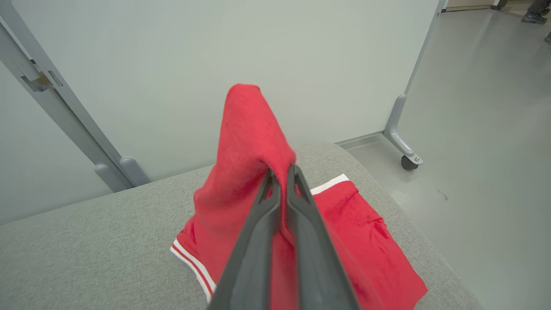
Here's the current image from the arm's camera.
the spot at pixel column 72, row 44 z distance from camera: 412 mm
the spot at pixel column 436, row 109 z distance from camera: 1568 mm
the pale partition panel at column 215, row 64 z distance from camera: 531 mm
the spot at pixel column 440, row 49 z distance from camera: 2044 mm
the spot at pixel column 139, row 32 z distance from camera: 438 mm
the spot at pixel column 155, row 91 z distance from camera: 525 mm
